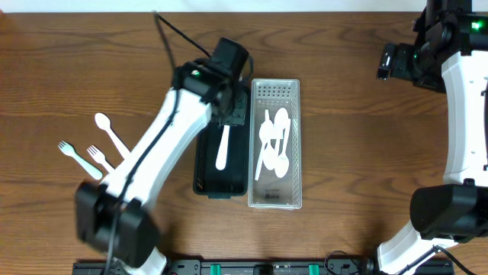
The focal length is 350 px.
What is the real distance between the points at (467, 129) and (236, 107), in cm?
39.0
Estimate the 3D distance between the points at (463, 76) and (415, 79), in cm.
19.3
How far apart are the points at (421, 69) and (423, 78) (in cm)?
3.4
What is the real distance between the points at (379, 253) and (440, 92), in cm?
33.2
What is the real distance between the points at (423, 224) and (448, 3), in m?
0.33
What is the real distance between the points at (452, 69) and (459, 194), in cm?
17.2
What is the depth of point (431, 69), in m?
0.58
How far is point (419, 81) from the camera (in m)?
0.64
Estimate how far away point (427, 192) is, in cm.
48.3
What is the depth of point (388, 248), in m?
0.66
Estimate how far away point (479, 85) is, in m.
0.45
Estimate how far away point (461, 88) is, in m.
0.46
